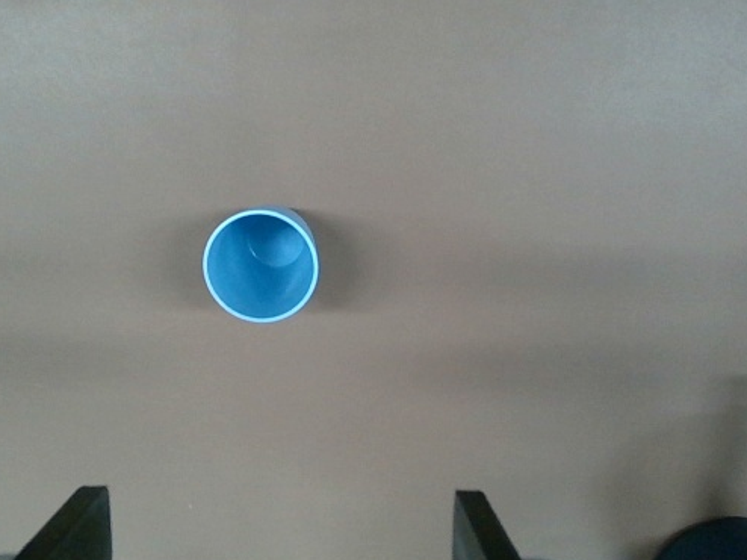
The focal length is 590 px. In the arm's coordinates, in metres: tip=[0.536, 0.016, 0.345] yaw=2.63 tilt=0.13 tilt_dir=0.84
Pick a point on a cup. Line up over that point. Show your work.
Cup: pixel (259, 262)
Where the gripper would land: (320, 261)
Offset right in the image ≈ -0.052 m
Offset up in the image ≈ 0.002 m
Image right, in the arm's axes = (cos(yaw), sin(yaw)) = (cos(2.63), sin(2.63)) = (-0.872, 0.490)
Image up, in the arm's axes = (-sin(yaw), cos(yaw)) = (-0.490, -0.872)
Move = offset right × image right + offset up × image up = -0.052 × (-0.872, 0.490) + 0.002 × (-0.490, -0.872) = (0.044, -0.027) m
New position = tip + move = (0.536, 0.016) + (0.044, -0.027) = (0.580, -0.011) m
Length of the move = √(0.044² + (-0.027)²) = 0.052 m
Already lined up (within 0.02 m)? 0.052 ≥ 0.02, so no
